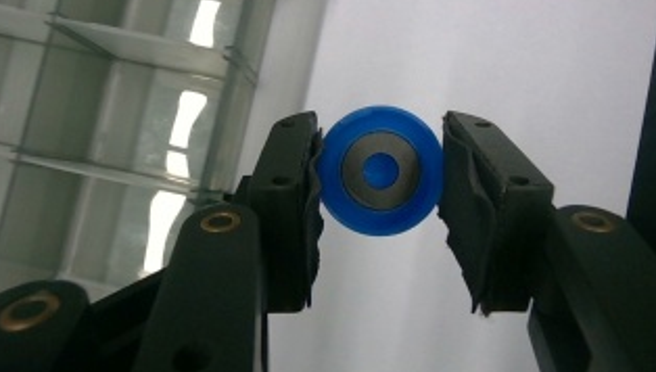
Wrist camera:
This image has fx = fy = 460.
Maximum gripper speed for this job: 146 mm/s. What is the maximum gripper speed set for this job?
146 mm/s
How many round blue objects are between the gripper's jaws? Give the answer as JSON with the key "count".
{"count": 1}
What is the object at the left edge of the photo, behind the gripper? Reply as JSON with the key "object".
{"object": "clear plastic box with compartments"}
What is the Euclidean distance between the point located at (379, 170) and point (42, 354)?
around 2.5 in
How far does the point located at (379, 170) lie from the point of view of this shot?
around 3.7 in
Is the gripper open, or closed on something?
Closed on a round object
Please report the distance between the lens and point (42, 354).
around 2.1 in
